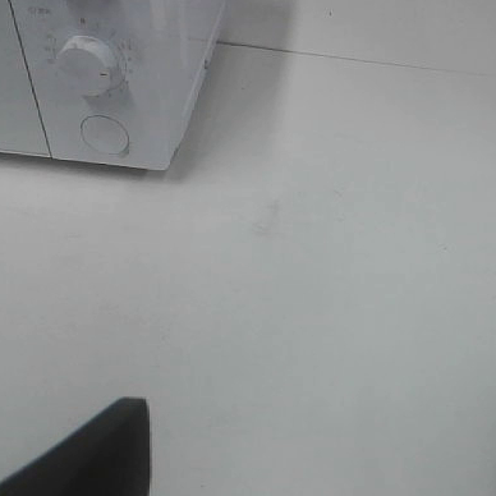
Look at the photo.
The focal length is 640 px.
The gripper should point straight at the round button at 105,134. How far must it move in each in-plane direction (inches)? Answer in a sentence.
Answer: Move 6.6 inches to the left and 0.0 inches up.
Does the microwave at 82,79 appear on the right-hand side relative to the gripper?
Answer: no
Does the TCP fall short of the microwave at 82,79 after 6 inches along its heading?
Answer: yes
how far forward along the tool axis is the round button at 105,134 relative to the finger tips
Report lengths in inches. Tell me briefly.
Answer: 15.8 inches from the fingertips.
